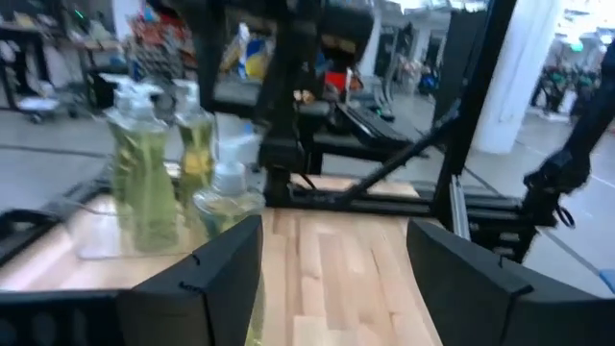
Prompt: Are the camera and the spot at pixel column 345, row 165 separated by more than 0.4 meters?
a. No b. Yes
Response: b

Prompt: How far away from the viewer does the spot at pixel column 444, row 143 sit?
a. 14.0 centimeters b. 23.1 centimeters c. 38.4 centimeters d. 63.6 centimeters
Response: d

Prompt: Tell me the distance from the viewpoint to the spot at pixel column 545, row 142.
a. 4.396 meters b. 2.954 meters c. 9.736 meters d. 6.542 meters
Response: a

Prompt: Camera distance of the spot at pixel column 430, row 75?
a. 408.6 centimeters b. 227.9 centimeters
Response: a

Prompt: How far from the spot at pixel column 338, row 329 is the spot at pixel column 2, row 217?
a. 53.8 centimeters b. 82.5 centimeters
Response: a

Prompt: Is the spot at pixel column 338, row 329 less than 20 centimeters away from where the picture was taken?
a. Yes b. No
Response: b

